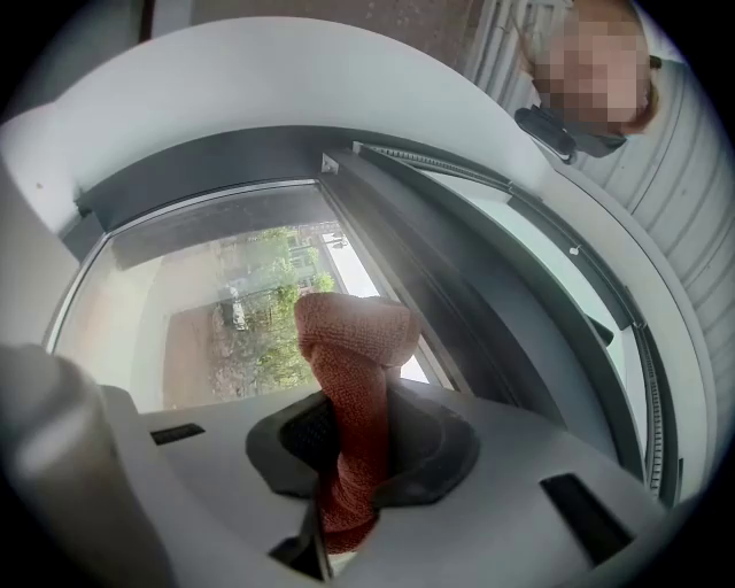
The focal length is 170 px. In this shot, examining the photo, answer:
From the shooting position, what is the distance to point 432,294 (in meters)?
0.140

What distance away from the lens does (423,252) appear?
140mm

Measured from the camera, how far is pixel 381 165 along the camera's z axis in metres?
0.261

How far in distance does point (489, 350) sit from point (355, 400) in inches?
3.57

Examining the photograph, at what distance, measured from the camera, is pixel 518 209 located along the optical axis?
613 mm

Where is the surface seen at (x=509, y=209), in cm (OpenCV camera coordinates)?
(64.4, -36.1, 60.2)

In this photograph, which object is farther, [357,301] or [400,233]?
[400,233]

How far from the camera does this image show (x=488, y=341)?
9.7 cm

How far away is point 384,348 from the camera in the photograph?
0.270ft

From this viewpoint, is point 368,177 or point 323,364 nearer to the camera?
point 323,364

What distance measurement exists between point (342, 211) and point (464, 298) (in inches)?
9.17

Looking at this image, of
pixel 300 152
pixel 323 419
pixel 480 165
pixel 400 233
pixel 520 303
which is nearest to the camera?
pixel 323 419

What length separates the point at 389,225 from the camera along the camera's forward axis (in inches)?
6.88

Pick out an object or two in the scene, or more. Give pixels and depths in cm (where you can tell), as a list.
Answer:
- bunched cloth (350,378): 7.8 cm
- window glass (217,300)

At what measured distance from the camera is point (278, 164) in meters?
0.301

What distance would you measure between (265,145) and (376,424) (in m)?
0.450

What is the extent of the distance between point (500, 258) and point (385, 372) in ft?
0.477

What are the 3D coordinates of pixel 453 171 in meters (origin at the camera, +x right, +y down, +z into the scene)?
(0.267, -0.359, 0.433)
